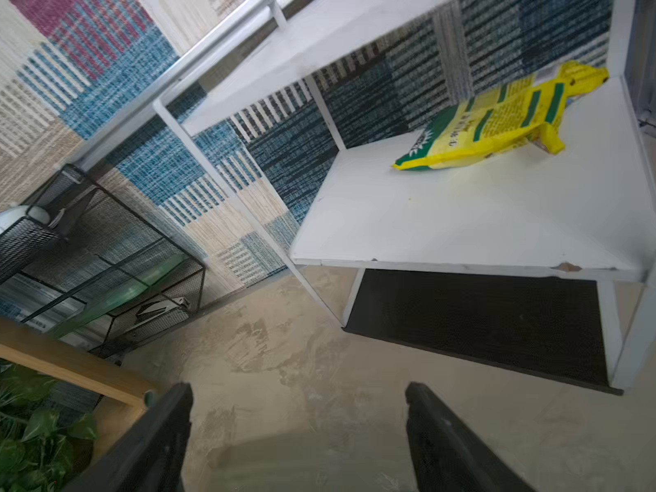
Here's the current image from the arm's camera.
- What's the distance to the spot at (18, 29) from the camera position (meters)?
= 0.377
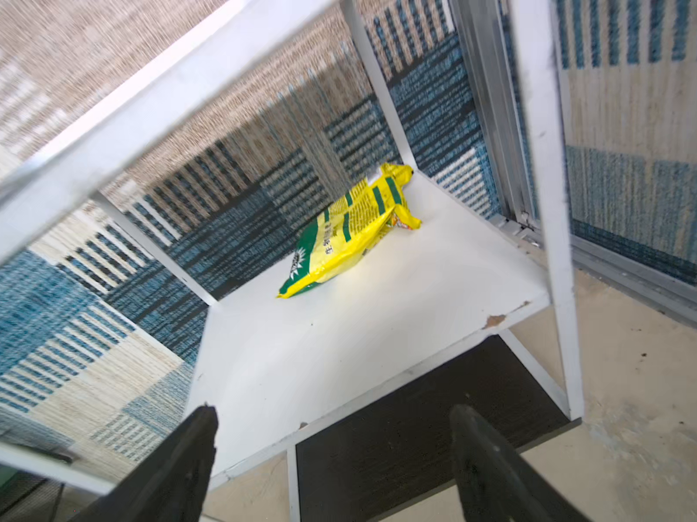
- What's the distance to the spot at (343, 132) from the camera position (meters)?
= 0.382
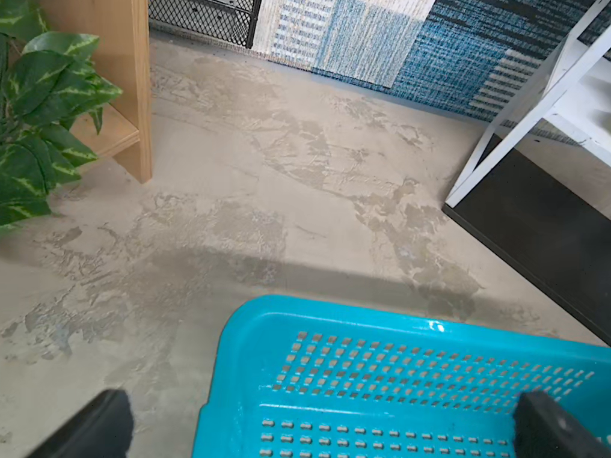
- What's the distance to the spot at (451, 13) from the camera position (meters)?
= 0.521
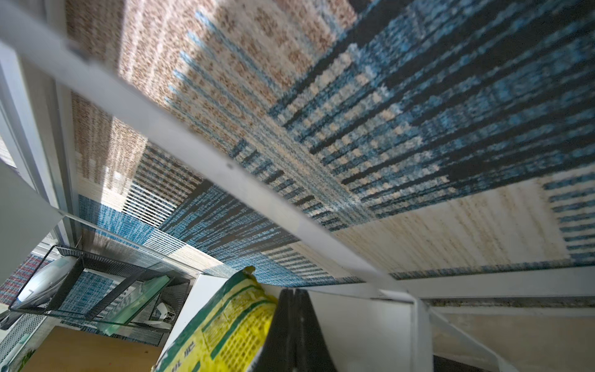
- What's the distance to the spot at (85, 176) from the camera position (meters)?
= 0.284
